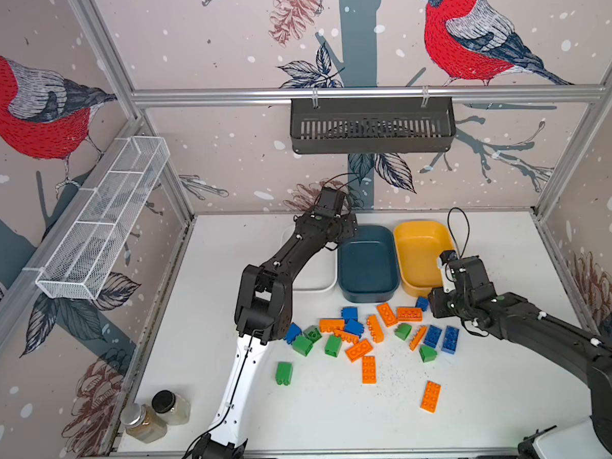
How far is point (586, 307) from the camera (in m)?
1.05
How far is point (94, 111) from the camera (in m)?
0.85
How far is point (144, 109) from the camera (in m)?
0.98
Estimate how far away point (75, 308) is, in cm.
77.7
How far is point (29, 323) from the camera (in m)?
0.67
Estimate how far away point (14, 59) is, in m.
0.64
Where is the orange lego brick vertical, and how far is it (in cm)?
(374, 324), 95.6 cm
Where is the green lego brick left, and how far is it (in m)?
(301, 344), 0.917 m
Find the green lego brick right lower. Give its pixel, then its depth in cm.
(427, 354), 89.7 cm
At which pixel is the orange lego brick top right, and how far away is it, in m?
(404, 313), 0.977 m
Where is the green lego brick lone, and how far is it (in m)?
(283, 370), 0.868 m
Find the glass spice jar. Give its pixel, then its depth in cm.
(143, 423), 73.4 cm
